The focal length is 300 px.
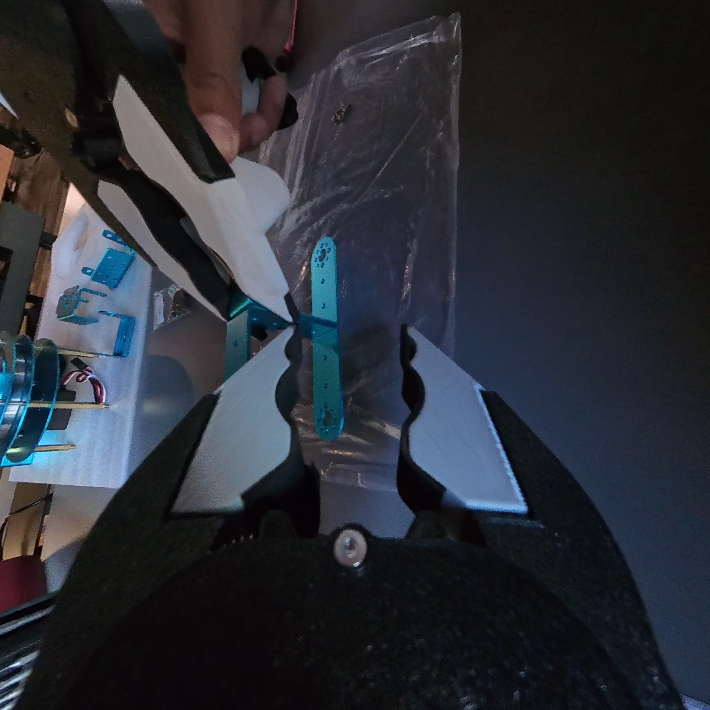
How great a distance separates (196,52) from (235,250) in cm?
8.1

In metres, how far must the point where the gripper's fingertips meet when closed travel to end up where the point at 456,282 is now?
0.06

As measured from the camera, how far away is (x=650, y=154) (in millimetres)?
131

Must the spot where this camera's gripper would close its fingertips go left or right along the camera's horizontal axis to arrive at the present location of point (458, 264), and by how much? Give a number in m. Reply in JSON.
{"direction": "right", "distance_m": 0.057}

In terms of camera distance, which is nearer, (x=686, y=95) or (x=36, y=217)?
(x=686, y=95)

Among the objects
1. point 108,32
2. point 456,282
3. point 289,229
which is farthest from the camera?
point 289,229

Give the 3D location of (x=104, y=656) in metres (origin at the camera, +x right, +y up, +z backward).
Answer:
(-0.034, -0.041, -0.040)

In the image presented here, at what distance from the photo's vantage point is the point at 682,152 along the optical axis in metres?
0.13

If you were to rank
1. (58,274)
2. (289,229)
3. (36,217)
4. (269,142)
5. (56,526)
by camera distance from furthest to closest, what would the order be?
(36,217) → (58,274) → (56,526) → (269,142) → (289,229)

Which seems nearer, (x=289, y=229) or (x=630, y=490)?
(x=630, y=490)

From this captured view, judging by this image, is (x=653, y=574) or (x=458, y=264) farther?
(x=458, y=264)

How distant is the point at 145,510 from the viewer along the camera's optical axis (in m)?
0.06

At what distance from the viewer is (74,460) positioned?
31.9cm

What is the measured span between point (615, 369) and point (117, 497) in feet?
0.56

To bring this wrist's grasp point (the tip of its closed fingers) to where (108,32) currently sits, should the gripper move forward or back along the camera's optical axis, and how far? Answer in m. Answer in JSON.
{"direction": "back", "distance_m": 0.060}

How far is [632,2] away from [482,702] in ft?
0.88

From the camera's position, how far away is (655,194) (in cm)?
12.8

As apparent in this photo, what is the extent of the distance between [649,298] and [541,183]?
0.07m

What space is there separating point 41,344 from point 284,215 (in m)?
0.26

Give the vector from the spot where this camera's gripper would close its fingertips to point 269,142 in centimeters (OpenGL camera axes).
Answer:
(-7.5, 17.3, -10.9)

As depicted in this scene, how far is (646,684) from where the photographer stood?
0.134 feet

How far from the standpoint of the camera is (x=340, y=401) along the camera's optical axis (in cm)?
16.9

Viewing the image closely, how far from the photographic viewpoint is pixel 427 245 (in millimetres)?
174

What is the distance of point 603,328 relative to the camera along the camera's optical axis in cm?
12.8

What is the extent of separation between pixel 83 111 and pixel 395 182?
15.3cm

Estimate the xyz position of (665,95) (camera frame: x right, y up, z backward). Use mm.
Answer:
(138, 116, -133)

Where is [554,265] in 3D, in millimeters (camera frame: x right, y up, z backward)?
(95, 42, -141)
